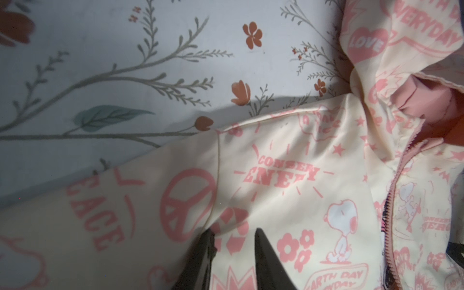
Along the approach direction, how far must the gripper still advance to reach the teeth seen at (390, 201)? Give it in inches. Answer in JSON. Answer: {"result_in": 2.8}
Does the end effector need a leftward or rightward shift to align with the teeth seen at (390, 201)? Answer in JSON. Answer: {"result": "right"}
